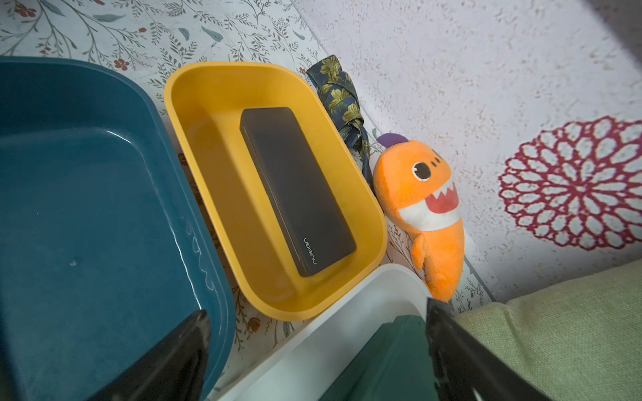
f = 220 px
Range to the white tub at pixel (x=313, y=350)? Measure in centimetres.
22.2
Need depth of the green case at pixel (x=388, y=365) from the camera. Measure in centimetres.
20.1
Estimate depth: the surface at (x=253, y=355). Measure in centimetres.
20.3
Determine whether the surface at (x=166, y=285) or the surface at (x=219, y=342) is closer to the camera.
surface at (x=219, y=342)
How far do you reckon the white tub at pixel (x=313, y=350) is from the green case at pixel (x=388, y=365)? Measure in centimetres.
7.1
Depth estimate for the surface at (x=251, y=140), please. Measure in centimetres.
26.0
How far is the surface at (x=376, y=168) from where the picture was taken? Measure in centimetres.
31.2
